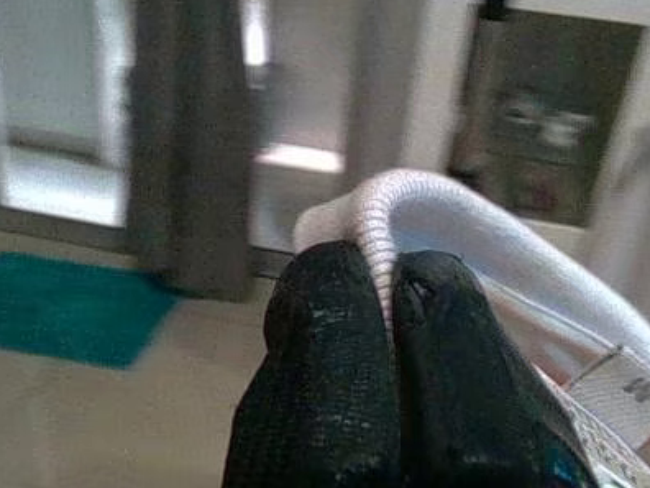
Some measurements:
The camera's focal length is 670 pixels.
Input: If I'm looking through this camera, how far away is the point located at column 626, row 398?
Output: Roughly 5.2 inches.
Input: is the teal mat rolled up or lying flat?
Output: lying flat
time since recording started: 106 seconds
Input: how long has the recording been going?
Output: it's been going for 106 seconds.
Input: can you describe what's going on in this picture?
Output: a black two-fingered gripper is pinching the stitched edge of a white item that looks like fabric. behind it there's a pale floor with a teal mat, a dark grey curtain and what looks like a bright glass door. the background is quite blurry.
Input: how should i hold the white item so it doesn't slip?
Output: pinch it firmly by its stitched edge and move it slowly without yanking.
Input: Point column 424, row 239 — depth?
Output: Roughly 4.3 inches.
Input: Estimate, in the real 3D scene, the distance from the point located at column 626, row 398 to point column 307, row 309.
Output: Roughly 3.5 inches.
